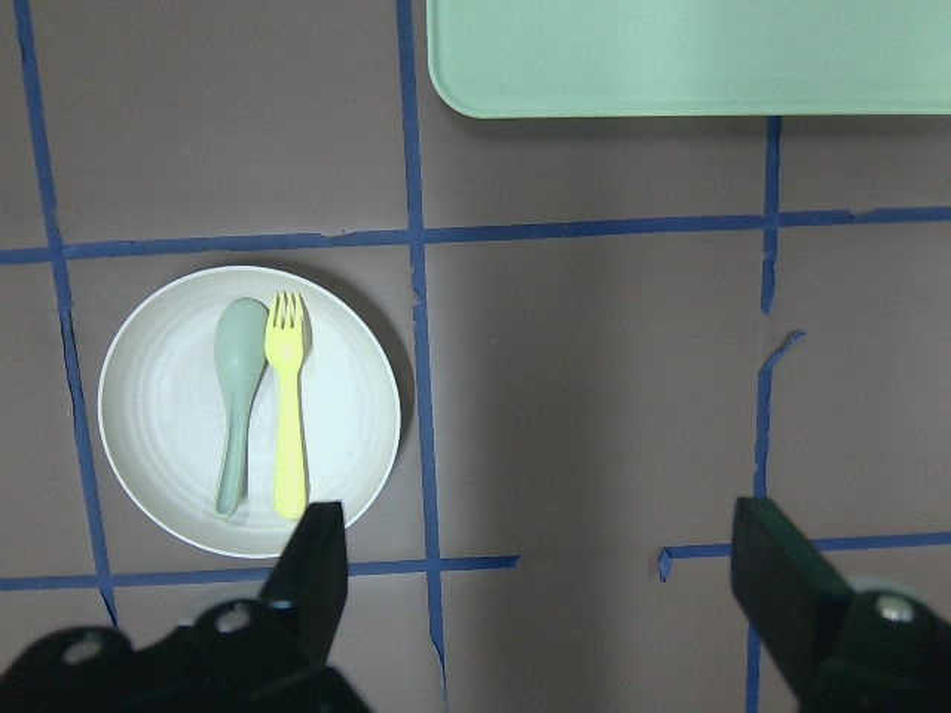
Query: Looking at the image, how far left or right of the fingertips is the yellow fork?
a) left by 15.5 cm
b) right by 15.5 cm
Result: a
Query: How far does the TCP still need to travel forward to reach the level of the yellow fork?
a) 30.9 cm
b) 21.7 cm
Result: a
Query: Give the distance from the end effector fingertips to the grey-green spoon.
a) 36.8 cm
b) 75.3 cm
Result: a
